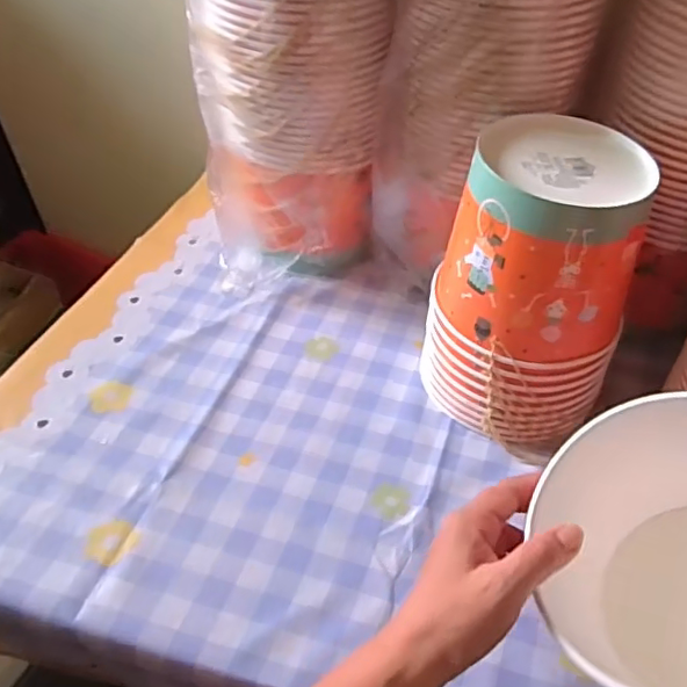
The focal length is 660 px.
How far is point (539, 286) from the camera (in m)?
0.464
